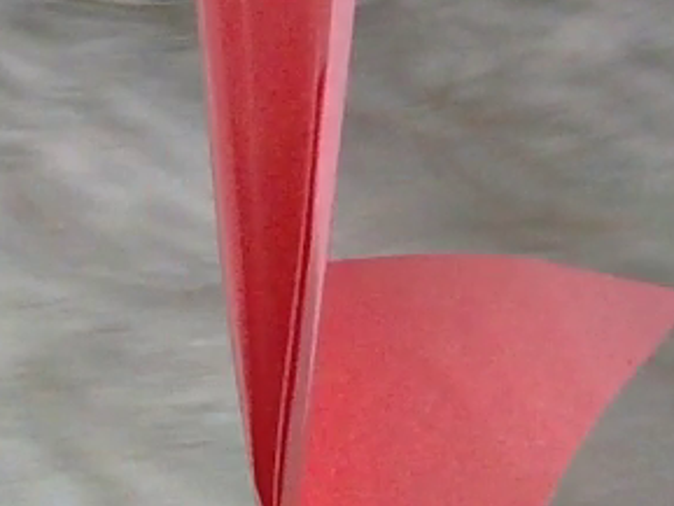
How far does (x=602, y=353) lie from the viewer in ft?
0.876

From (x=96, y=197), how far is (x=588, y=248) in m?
0.153

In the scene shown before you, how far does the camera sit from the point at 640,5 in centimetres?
29.8

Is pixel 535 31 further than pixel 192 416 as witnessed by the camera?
Yes

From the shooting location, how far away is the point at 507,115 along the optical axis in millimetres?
290

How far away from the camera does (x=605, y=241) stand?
27.7 centimetres

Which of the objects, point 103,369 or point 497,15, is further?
point 497,15

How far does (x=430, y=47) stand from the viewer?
0.298 metres

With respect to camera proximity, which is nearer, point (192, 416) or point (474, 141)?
point (192, 416)

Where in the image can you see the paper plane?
[269,164]

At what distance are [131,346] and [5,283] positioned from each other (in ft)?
0.154

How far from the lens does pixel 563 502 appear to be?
10.09 inches

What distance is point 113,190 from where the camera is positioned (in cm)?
29.0

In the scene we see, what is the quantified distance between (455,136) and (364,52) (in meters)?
0.041

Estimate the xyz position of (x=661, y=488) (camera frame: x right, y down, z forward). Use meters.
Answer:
(0.089, 0.065, 0.257)

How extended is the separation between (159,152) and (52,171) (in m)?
0.036

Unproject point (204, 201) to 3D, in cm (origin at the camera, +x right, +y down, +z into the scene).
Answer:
(-4.2, -1.6, 28.7)

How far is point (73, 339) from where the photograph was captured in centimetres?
27.6
